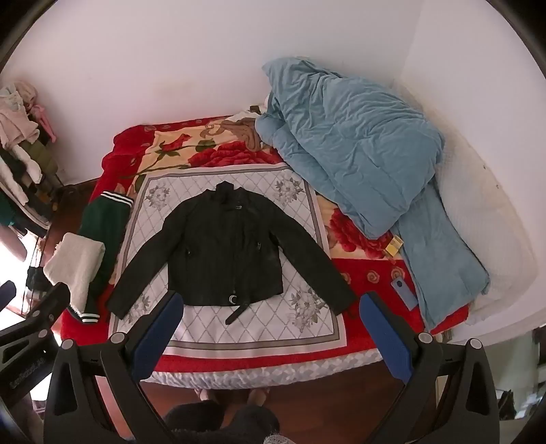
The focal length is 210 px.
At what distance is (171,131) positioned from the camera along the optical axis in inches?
45.43

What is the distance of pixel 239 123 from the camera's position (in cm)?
115.3

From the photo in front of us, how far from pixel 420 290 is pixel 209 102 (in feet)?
5.242

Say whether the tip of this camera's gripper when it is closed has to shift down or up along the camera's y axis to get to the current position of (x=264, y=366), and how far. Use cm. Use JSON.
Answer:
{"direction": "down", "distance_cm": 42.0}

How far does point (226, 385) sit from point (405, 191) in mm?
1023

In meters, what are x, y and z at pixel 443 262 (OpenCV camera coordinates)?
(0.750, 0.121, 0.684)

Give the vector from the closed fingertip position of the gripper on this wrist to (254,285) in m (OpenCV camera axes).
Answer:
(-0.065, 0.145, 0.618)

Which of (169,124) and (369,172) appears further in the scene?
(169,124)

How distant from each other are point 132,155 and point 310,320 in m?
1.304

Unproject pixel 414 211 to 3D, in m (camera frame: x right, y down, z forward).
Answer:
(0.644, -0.104, 0.789)

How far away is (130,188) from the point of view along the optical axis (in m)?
0.900

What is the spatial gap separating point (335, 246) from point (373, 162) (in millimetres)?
390

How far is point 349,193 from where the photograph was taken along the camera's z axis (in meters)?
0.828

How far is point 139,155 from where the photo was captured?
3.339 ft

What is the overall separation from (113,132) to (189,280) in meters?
1.406

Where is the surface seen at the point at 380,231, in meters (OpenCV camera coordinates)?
(0.468, -0.015, 0.821)

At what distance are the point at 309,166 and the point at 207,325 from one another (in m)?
0.780

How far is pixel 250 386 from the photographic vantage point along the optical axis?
644 mm

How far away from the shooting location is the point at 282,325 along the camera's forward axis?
69.1cm

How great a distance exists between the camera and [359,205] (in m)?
0.820

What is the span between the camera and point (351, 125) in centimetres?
78.1

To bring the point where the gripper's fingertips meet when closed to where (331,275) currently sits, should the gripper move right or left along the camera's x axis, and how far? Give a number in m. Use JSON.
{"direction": "right", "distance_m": 0.224}

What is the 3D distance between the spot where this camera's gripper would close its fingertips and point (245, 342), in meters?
0.626

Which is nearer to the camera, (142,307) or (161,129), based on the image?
(142,307)

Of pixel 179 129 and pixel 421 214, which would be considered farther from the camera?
pixel 179 129
